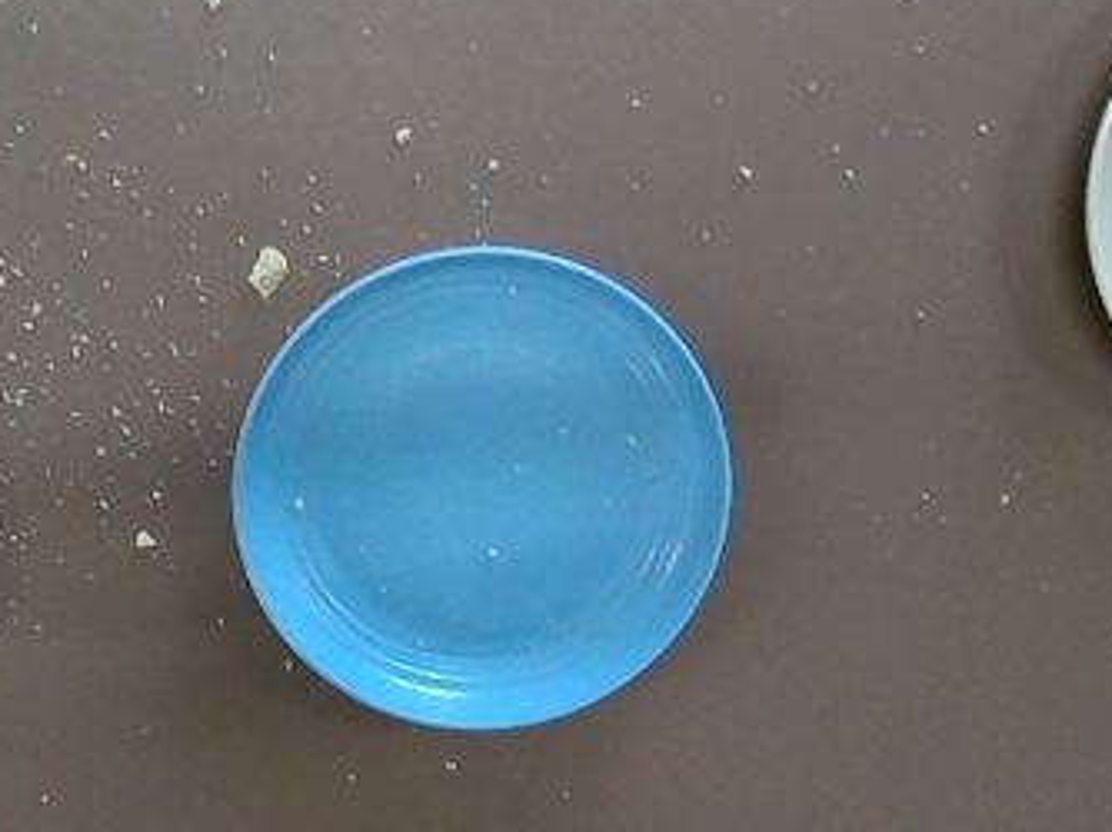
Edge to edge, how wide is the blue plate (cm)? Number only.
19.8

